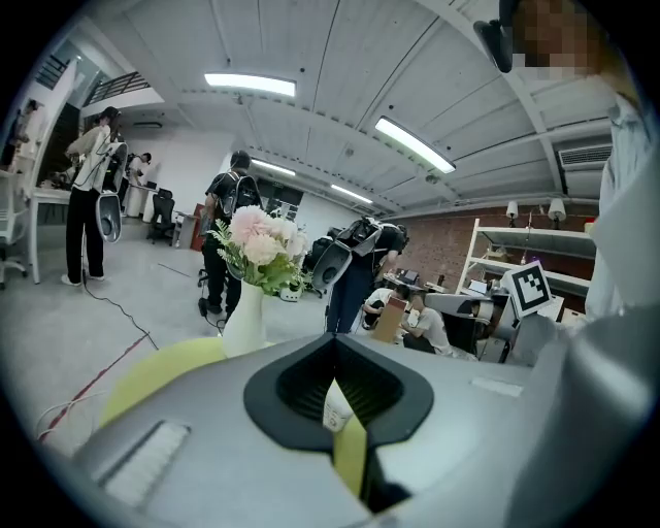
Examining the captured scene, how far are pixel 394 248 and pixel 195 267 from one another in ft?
9.181

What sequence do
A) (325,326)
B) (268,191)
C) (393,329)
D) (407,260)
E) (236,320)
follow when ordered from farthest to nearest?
(268,191) → (407,260) → (325,326) → (393,329) → (236,320)

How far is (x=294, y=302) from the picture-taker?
2266 millimetres

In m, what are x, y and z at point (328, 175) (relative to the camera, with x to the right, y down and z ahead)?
(-0.100, -2.334, 3.921)

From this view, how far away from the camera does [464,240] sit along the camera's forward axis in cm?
236.2

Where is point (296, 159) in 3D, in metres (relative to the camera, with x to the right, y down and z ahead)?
(-0.916, -2.636, 3.542)

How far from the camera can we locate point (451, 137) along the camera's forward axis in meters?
1.422

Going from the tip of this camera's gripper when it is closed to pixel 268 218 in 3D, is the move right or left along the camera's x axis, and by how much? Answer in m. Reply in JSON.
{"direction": "left", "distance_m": 0.105}

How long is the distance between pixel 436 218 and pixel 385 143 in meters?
2.089

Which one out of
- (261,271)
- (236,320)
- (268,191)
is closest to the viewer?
(261,271)

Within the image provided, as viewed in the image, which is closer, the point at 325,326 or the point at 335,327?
the point at 335,327

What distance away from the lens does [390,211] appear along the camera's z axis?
4.858 metres

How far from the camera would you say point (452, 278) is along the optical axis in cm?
244.1

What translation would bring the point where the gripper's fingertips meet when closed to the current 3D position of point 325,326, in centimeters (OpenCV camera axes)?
(-9.4, 77.0, 178.0)

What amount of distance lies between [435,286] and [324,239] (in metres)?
2.259

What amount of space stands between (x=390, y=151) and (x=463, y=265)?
2.354 m

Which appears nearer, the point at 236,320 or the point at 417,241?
the point at 236,320

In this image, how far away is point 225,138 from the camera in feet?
8.301

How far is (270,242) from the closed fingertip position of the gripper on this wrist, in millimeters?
157

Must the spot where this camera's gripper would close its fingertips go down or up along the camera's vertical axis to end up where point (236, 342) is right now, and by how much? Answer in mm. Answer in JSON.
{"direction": "down", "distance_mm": 119}

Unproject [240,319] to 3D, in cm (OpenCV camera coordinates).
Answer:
(-19.2, 12.1, 28.9)

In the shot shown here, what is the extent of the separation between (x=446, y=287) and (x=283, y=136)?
172.40 inches

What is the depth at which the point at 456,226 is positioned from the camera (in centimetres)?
260.0

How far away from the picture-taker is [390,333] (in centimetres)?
140.8

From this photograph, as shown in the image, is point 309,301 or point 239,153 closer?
point 239,153

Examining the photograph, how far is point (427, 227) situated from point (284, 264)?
403.5cm

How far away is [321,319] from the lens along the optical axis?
204.7 cm
